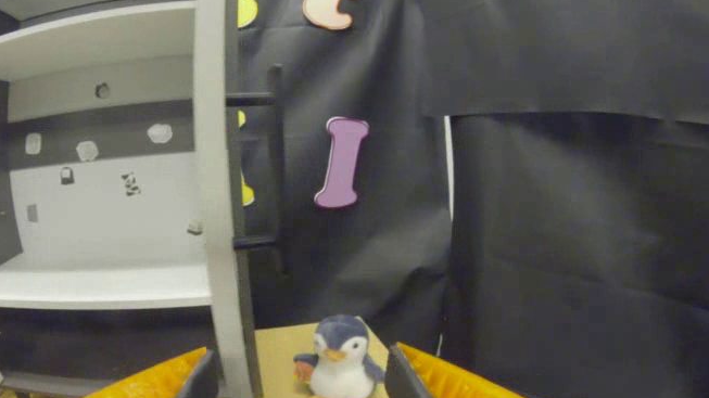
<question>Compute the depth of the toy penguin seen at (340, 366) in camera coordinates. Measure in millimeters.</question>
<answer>561mm</answer>
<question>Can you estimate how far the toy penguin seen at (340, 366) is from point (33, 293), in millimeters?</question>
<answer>545mm</answer>
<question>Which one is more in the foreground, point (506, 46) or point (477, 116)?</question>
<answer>Point (506, 46)</answer>
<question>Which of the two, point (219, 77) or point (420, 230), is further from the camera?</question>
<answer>Point (420, 230)</answer>
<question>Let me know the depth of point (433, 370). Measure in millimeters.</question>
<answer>119mm</answer>
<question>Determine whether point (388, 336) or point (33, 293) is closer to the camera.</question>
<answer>Point (33, 293)</answer>
